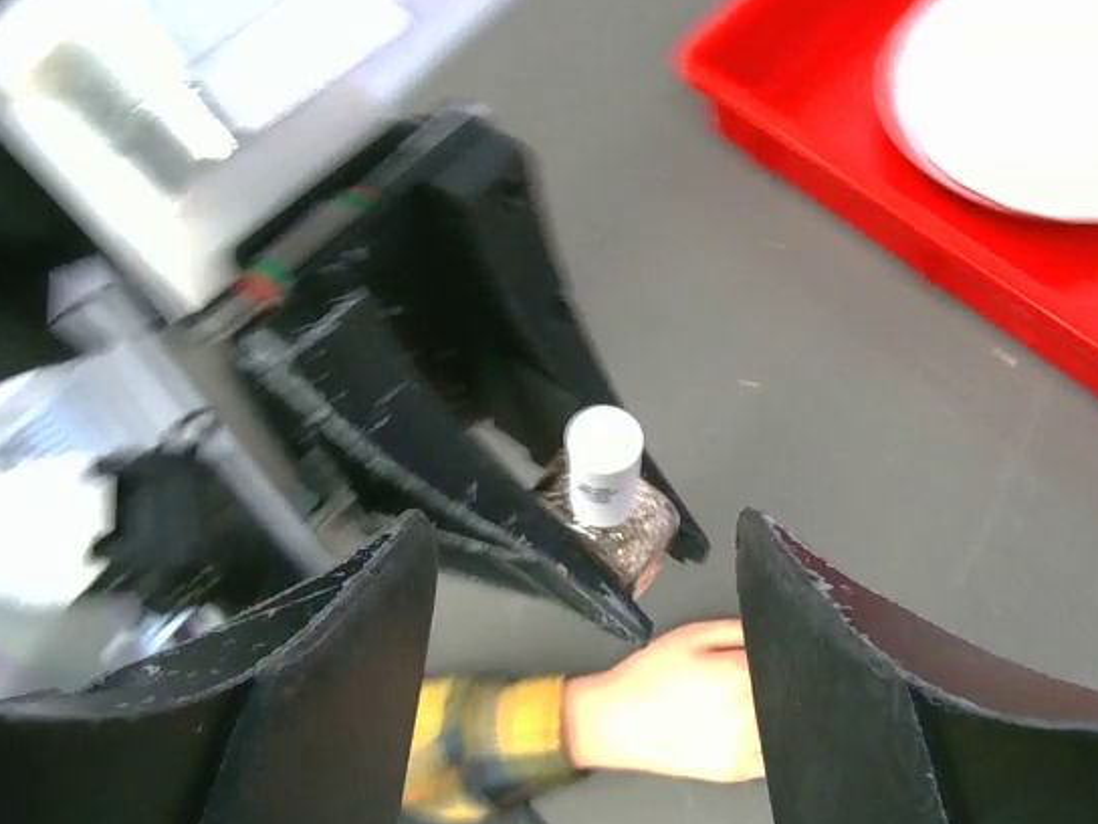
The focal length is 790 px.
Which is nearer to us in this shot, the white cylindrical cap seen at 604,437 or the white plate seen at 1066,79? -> The white cylindrical cap
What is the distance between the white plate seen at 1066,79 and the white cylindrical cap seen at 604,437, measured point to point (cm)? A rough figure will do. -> 52 centimeters
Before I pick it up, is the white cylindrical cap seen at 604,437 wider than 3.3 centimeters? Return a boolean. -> False
